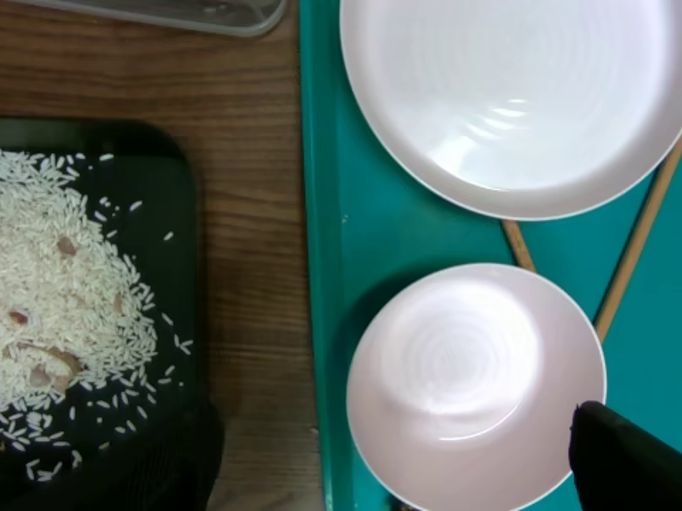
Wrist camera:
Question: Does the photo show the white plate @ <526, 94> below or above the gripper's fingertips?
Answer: Above.

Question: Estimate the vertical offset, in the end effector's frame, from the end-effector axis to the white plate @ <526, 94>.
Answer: 4.2 centimetres up.

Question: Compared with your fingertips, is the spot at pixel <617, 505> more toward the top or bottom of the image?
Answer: Bottom.

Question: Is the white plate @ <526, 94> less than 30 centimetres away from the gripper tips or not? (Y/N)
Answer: Y.

